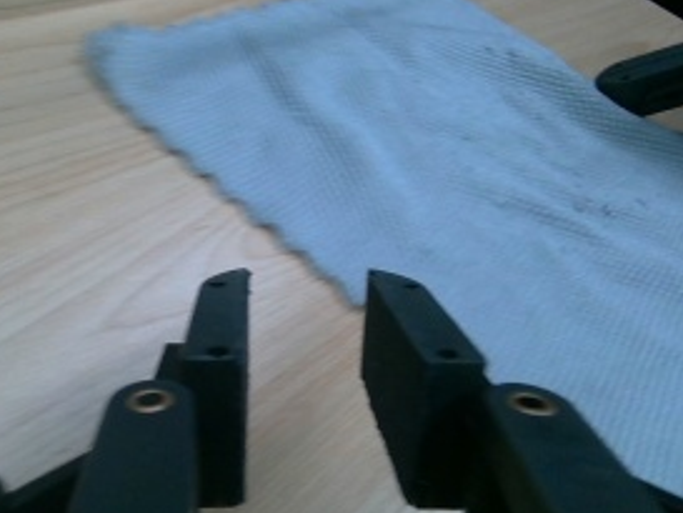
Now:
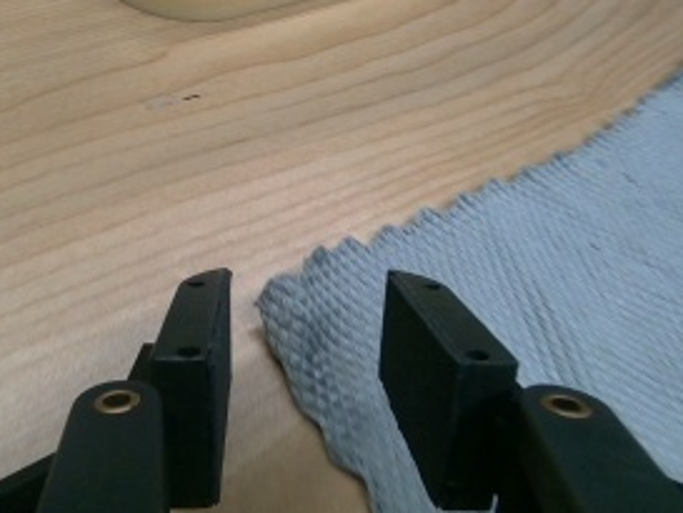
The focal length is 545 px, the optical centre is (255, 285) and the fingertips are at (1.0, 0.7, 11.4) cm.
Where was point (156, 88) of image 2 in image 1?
out of view
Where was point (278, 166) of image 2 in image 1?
[41, 129]
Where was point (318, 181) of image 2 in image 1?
[78, 140]
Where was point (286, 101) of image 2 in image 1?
[59, 76]
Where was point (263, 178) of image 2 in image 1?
[24, 139]
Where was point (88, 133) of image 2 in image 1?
out of view
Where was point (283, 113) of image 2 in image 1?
[54, 87]
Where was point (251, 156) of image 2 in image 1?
[16, 120]
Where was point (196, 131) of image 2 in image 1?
out of view
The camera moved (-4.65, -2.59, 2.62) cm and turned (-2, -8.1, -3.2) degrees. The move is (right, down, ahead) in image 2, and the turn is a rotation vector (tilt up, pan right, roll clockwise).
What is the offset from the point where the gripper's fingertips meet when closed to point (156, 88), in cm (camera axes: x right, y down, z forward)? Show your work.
Same point in image 1: out of view, so can't triangulate
Depth ≈ 16.1 cm
Right of the camera = (x - centre x) * depth / focal length = (156 - 255) * 16.1 / 545 = -2.9 cm
Down from the camera = (y - centre y) * depth / focal length = (88 - 285) * 16.1 / 545 = -5.8 cm
From the fingertips = (right, down, depth) - fingertips = (-2.9, -5.8, 16.1) - (1.0, 0.7, 11.4) = (-3.9, -6.5, 4.7) cm
Would closing now pinch that exact spot? no
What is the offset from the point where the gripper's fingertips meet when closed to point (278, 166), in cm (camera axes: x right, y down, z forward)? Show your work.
Same point in image 1: (41, 129)
Lens distortion: small
Without the rotation = (41, 129) rotated by (2, 8.1, 3.2) degrees = (133, 106)
Disparity in x = 133 - 278 = -145 px
Pixels from centre = 133 - 255 = -122 px
Depth = (focal length * move right - pixels from centre * move ahead) / disparity = (545 * (-4.65) - (-122) * 2.62) / (-145) = (-2534.25 - (-319.64)) / (-145) = -2214.61 / (-145) = 15.3 cm
Right of the camera = (x - centre x) * depth / focal length = (278 - 255) * 15.3 / 545 = 0.6 cm
Down from the camera = (y - centre y) * depth / focal length = (166 - 285) * 15.3 / 545 = -3.3 cm
From the fingertips = (right, down, depth) - fingertips = (0.6, -3.3, 15.3) - (1.0, 0.7, 11.4) = (-0.4, -4.0, 3.9) cm
Would closing now pinch that exact spot? no
